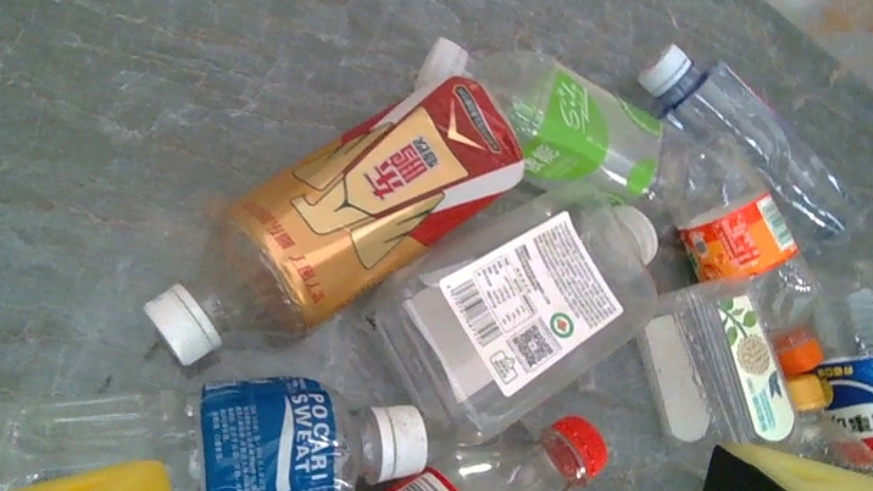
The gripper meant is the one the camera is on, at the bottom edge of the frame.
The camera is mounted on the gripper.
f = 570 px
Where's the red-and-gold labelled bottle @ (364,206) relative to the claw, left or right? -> left
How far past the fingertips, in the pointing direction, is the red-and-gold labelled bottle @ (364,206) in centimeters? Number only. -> 15
